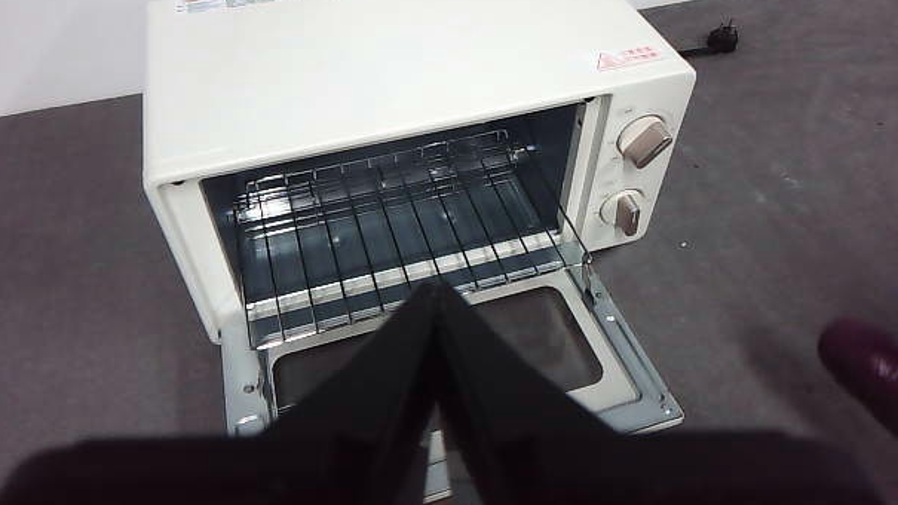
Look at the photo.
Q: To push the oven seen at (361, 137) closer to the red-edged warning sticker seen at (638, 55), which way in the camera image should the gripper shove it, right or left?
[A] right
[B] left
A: [A]
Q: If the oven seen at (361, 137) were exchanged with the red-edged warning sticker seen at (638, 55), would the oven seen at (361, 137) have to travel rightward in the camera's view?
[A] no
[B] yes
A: [B]
